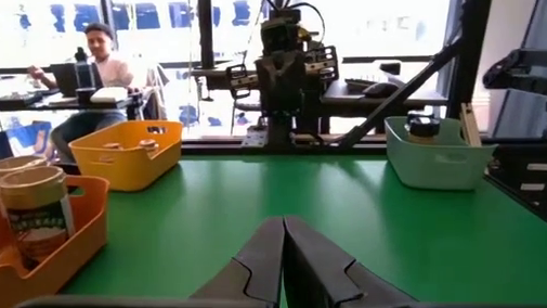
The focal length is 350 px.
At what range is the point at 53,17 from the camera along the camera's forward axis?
8.557 feet

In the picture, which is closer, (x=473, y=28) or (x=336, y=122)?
(x=473, y=28)

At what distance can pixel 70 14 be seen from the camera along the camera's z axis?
2.614m

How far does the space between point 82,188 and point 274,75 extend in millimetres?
318

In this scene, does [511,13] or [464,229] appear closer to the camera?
[464,229]

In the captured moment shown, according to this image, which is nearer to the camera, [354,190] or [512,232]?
[512,232]

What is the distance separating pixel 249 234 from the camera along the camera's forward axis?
44.7cm

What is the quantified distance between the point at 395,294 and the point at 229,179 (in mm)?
570

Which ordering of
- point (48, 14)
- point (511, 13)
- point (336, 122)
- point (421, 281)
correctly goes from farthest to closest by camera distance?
1. point (48, 14)
2. point (511, 13)
3. point (336, 122)
4. point (421, 281)

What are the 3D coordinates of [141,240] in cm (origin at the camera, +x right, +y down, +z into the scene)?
(-16.9, 11.0, 43.2)

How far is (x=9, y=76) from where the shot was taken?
247.5 cm

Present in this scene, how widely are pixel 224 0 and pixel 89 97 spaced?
116.0 centimetres

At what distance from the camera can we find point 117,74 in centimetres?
223.5

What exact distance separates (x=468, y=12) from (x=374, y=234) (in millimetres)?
478

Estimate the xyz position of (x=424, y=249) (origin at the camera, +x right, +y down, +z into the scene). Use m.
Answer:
(0.177, 0.114, 0.420)

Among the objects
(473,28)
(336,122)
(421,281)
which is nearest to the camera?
(421,281)

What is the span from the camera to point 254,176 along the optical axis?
0.639 metres

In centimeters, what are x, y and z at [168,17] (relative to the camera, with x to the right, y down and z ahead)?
(-79.9, -102.8, 265.2)

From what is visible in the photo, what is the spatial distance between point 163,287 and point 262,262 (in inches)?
12.54

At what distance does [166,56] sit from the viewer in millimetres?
2712

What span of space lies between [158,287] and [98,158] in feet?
0.987

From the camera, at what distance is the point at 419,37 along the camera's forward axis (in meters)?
2.682

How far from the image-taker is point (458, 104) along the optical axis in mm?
722
